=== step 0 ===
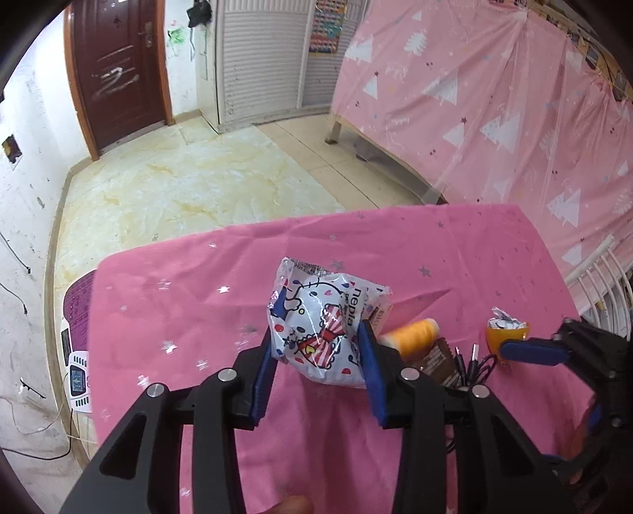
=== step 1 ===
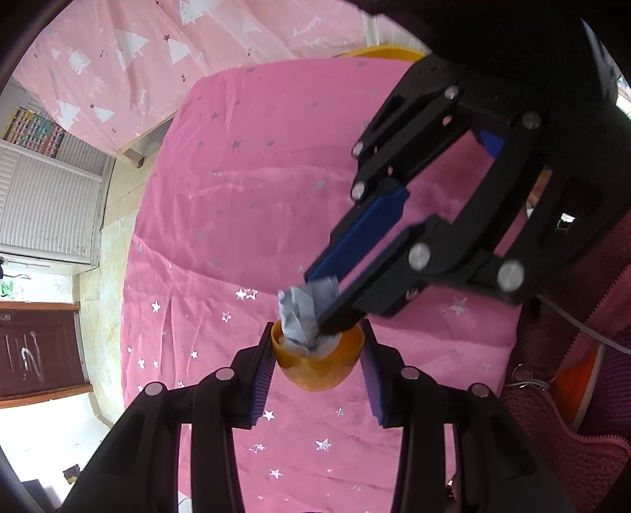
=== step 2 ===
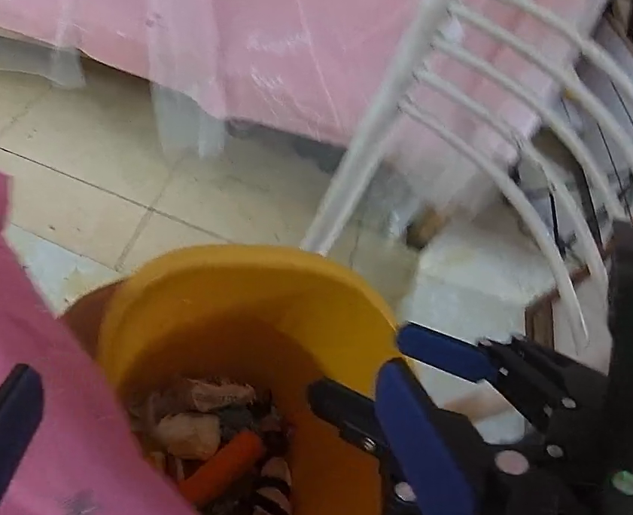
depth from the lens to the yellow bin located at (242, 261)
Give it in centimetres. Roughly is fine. 31
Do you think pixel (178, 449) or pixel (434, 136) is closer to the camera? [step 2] pixel (178, 449)
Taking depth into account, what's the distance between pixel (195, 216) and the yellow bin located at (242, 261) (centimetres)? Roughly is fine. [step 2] 83
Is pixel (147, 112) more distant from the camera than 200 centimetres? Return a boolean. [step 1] false
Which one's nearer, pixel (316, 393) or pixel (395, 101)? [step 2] pixel (316, 393)
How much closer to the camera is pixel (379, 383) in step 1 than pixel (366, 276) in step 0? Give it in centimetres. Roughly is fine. 11
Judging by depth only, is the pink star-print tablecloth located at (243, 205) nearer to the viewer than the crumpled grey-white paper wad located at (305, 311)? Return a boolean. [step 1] false
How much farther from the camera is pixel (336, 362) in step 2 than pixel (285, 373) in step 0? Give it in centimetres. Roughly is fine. 25
